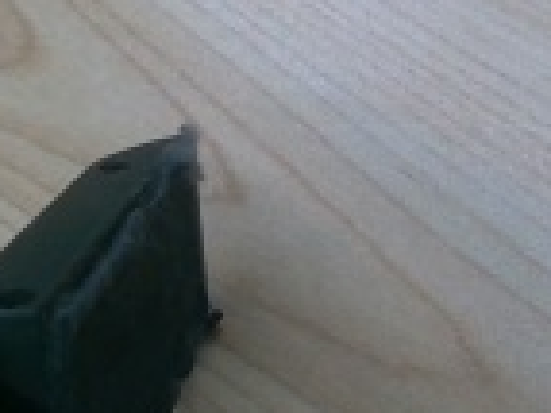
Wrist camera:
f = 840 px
Query: What's the range from the camera to the spot at (441,79) in millimeters? Leave out the unit.
Result: 120
Query: What's the as-the-crow-flies distance from the spot at (148,187) to the spot at (94,148) in millimeters? Leave out the unit.
Result: 43
Query: How far is the spot at (487,5) away from the spot at (236,272) in millimeters? Leave out the unit.
Result: 55
